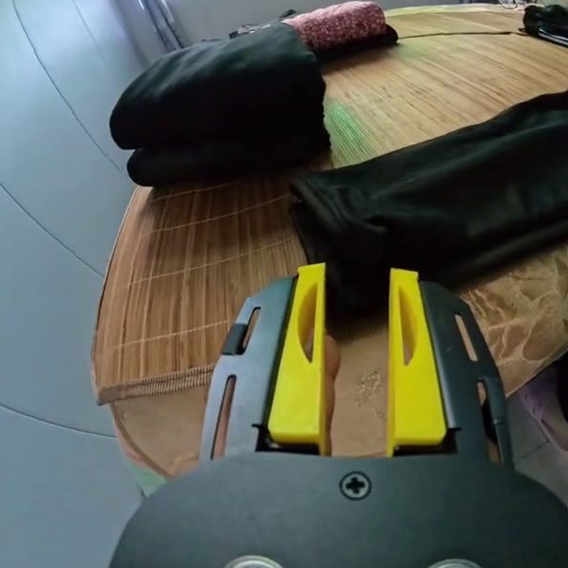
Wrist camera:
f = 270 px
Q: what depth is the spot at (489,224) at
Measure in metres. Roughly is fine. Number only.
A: 0.17
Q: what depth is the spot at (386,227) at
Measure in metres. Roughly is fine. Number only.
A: 0.18
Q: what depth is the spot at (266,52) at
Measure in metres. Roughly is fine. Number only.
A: 0.25
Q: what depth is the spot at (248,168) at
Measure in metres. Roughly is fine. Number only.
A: 0.33
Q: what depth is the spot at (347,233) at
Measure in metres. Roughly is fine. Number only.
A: 0.18
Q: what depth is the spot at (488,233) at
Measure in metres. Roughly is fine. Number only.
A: 0.17
